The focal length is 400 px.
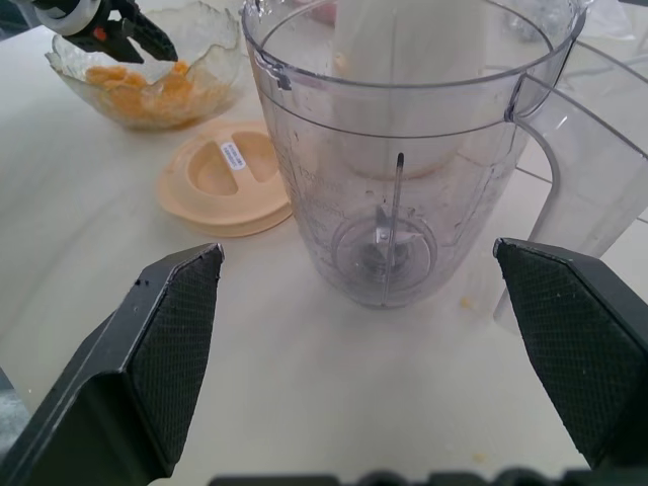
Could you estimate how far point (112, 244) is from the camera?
0.310 metres

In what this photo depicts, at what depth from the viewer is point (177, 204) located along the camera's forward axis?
0.296 meters

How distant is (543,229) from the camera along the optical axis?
0.139m

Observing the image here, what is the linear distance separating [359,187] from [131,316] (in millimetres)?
108

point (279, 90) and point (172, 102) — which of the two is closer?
point (279, 90)

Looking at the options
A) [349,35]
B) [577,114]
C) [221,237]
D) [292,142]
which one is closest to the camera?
[577,114]

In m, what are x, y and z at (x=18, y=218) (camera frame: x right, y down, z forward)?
(-0.253, -0.021, 0.336)

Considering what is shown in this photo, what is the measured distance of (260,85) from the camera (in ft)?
0.457

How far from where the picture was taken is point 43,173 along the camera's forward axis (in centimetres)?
37.2

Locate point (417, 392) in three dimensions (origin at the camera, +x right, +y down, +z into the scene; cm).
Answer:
(5.4, 8.2, 22.0)

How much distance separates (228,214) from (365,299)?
0.380 feet

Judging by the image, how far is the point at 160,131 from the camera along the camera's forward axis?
0.397 metres

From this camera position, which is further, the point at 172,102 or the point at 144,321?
the point at 172,102

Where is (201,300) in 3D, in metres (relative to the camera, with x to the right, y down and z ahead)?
(-0.025, 0.012, 0.084)

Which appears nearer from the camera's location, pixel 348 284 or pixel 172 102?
pixel 348 284

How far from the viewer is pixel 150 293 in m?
0.068

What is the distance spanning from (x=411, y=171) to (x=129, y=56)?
0.335 m

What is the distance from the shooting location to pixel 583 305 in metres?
0.068

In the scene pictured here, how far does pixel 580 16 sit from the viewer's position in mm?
128

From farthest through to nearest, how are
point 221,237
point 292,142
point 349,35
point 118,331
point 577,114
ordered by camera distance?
point 221,237
point 349,35
point 292,142
point 577,114
point 118,331

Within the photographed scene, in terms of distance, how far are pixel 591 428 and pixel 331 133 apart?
10.2cm

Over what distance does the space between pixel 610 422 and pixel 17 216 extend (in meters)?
0.411

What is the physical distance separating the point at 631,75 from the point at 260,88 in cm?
11.3
